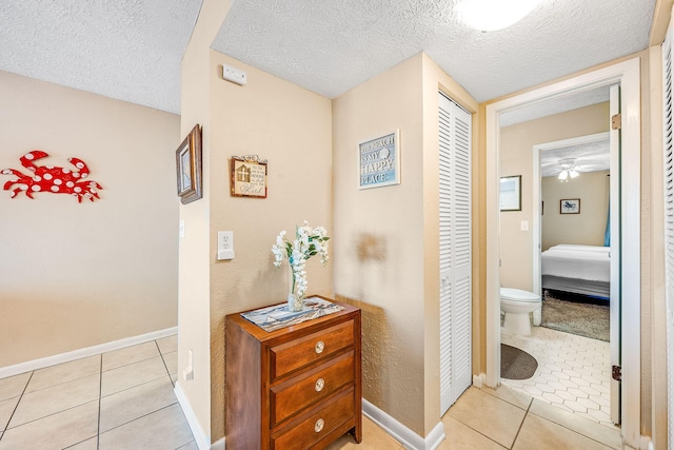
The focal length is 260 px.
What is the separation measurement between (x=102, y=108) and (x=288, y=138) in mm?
2099

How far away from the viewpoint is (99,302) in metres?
2.46

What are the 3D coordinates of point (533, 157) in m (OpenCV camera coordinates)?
(2.21, -0.76, 2.96)

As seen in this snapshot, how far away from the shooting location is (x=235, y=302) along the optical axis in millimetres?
1444

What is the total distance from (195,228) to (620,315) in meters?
2.53

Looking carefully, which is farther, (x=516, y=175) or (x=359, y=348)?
(x=516, y=175)

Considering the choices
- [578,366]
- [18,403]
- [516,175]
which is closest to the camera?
[18,403]

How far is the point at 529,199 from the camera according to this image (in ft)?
9.91

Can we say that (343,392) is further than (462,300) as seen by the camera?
No

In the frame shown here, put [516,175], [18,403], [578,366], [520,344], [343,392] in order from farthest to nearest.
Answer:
[516,175], [520,344], [578,366], [18,403], [343,392]

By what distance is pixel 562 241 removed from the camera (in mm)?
6258

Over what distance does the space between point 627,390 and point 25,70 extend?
455 cm

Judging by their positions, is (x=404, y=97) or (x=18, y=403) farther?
(x=18, y=403)

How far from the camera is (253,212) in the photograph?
59.7 inches

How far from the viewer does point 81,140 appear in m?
2.37

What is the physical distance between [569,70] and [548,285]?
375 cm

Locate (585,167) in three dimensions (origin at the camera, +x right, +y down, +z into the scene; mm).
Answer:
(4857, -1134, 5152)

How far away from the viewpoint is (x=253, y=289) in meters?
1.52

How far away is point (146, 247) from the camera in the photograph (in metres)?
2.71

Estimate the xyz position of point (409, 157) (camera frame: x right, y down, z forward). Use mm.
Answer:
(403, -377, 1471)

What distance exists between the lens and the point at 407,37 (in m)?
1.30

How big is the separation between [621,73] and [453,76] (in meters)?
0.88

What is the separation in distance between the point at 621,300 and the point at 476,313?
0.78m
